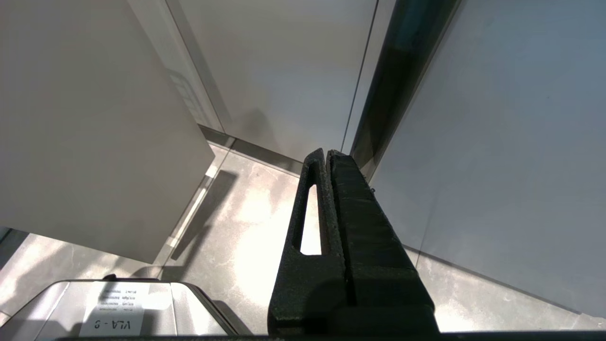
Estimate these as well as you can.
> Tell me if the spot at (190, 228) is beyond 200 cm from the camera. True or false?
False
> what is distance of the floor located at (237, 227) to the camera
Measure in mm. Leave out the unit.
831
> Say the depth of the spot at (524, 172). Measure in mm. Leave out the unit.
360
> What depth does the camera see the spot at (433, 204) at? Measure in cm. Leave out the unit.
53.0
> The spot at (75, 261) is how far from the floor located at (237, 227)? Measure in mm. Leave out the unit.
425
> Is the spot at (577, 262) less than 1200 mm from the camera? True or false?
True
